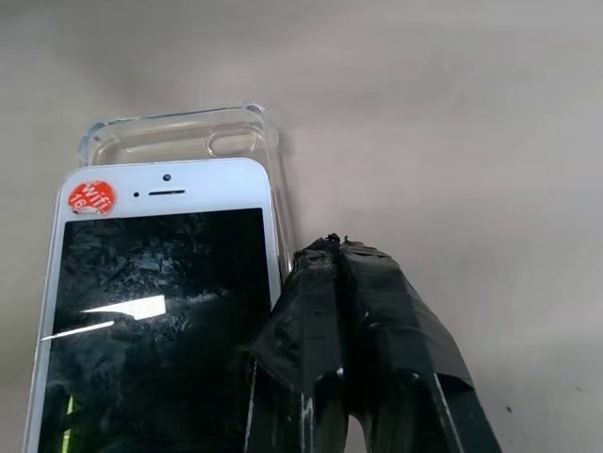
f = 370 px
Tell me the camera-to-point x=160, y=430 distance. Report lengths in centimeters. 8.0
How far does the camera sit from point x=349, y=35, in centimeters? 13.5
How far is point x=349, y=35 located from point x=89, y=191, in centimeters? 10.3
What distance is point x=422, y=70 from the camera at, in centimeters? 13.0
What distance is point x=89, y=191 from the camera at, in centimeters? 9.9
